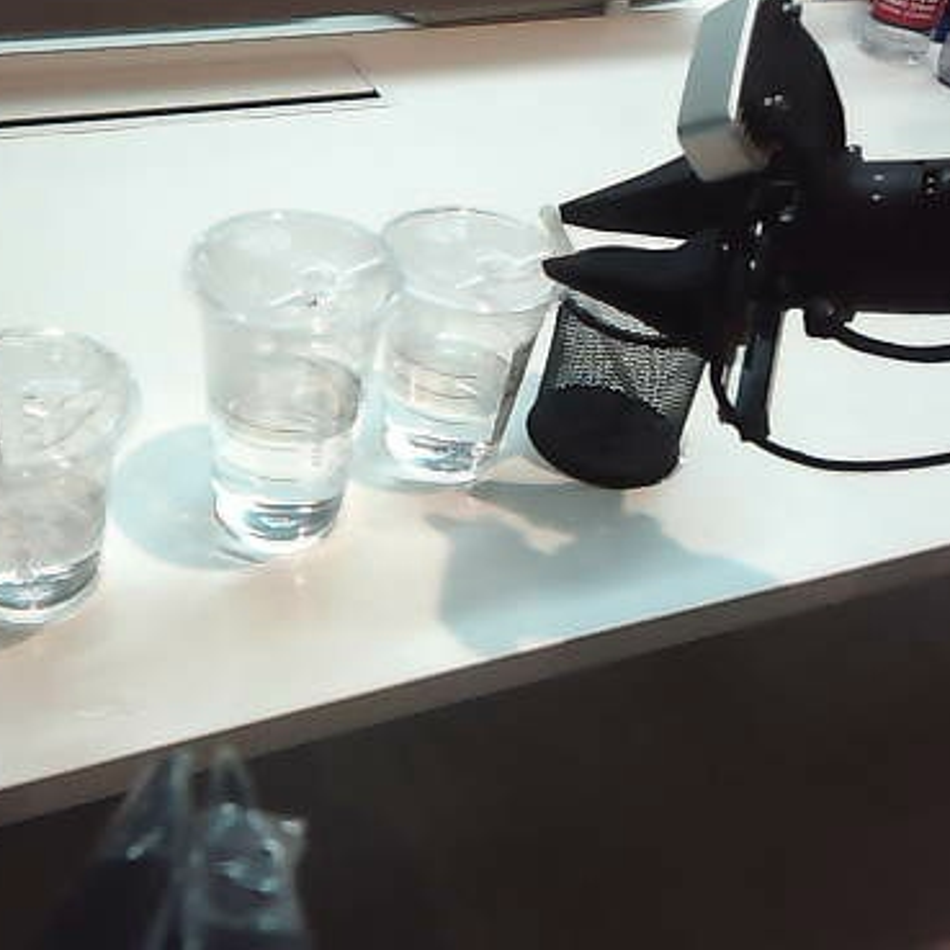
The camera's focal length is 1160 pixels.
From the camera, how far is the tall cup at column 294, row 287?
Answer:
0.495m.
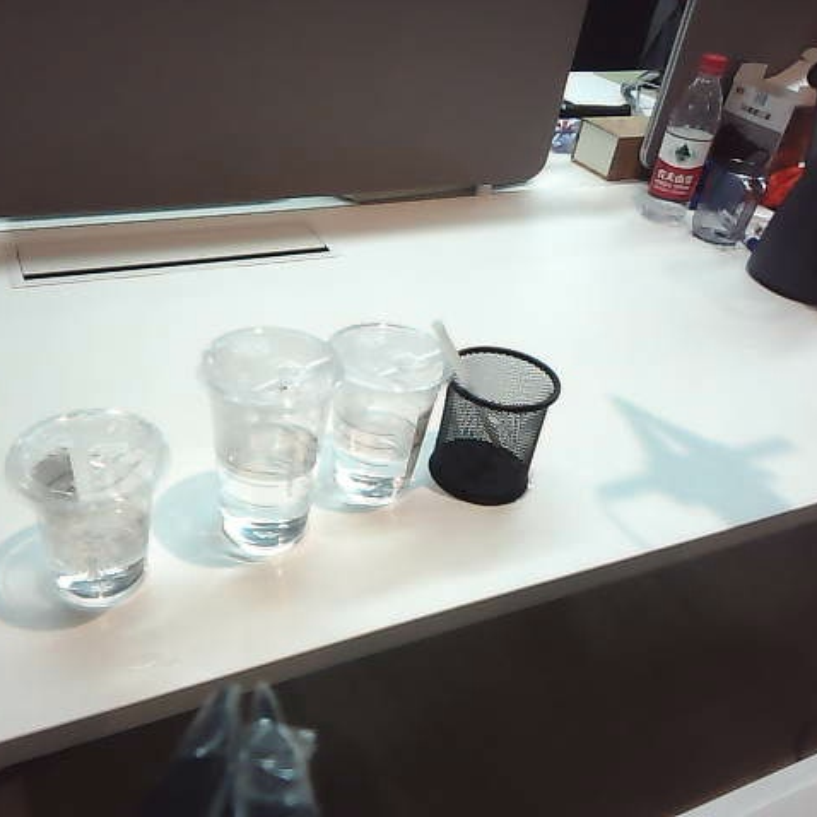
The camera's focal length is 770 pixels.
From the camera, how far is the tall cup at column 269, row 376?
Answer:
0.496m.
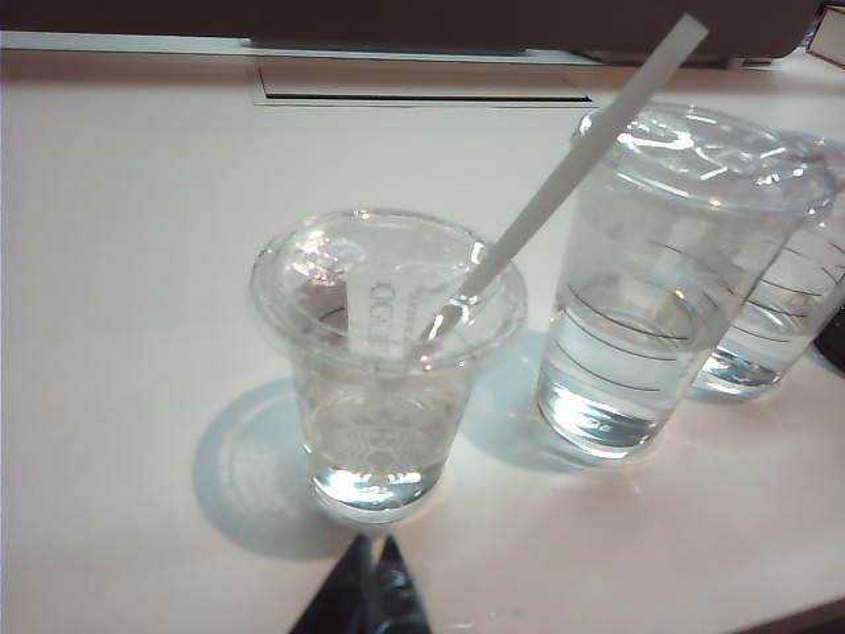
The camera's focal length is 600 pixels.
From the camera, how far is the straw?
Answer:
0.155m.
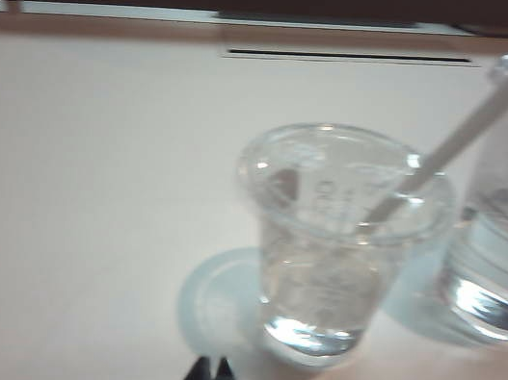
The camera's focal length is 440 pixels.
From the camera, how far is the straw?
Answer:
0.187m.
